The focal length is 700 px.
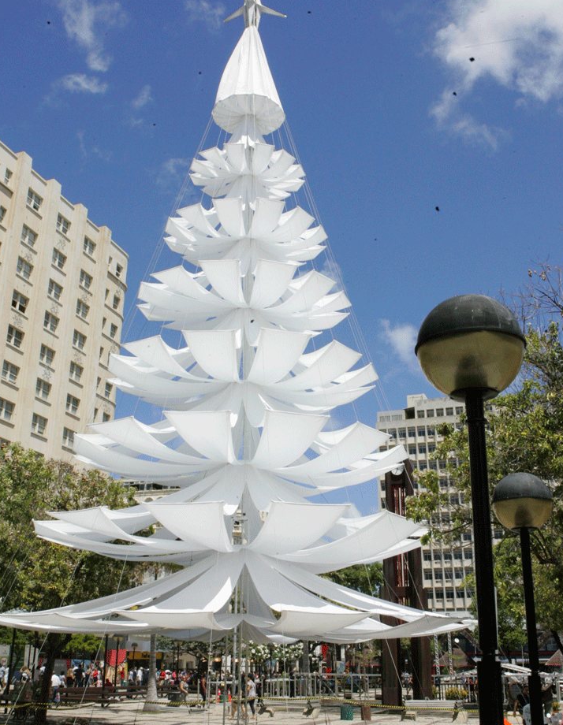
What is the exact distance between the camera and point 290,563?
15909mm

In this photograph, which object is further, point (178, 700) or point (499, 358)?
point (178, 700)

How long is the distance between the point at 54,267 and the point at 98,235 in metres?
7.68

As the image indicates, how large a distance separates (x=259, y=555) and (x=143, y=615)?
3.73 m

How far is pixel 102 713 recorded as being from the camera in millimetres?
25505

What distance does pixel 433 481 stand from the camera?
17.6 metres

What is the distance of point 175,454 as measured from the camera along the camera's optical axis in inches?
636

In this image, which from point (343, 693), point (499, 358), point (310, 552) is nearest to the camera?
point (499, 358)

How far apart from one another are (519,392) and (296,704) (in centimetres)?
2087

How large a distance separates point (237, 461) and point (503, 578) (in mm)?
11396

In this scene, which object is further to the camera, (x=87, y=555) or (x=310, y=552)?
(x=87, y=555)

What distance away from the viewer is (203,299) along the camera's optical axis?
59.8ft

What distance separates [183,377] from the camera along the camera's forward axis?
57.2ft

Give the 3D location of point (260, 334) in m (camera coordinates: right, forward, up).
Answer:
(-0.47, 15.83, 0.63)

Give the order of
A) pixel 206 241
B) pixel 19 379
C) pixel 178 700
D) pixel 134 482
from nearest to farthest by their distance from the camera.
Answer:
1. pixel 206 241
2. pixel 178 700
3. pixel 19 379
4. pixel 134 482

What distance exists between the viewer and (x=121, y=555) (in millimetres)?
16379

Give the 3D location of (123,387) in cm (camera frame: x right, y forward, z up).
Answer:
(-418, 1855, -66)

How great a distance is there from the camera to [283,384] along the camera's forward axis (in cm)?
1699

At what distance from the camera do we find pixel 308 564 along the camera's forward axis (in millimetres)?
15955

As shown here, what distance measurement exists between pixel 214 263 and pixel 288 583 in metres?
7.69

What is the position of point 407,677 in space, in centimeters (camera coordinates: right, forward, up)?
(684, 3784, -1712)

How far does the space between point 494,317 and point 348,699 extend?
3369cm

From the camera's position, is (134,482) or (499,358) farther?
(134,482)
